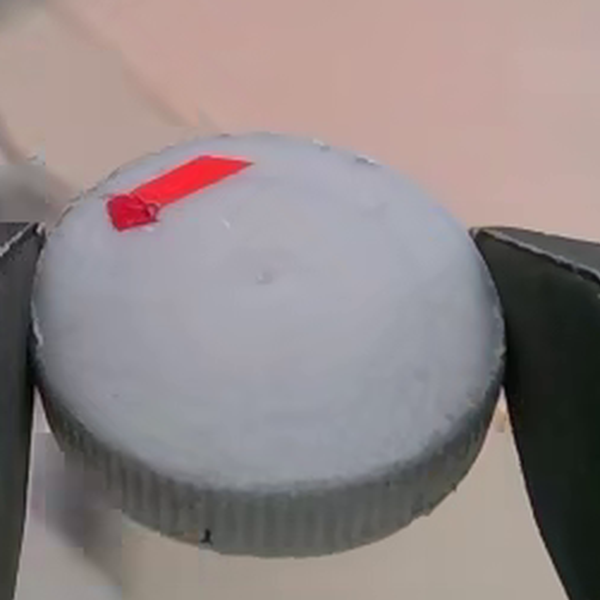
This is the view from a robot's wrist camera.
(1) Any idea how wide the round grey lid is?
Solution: 4.6 centimetres
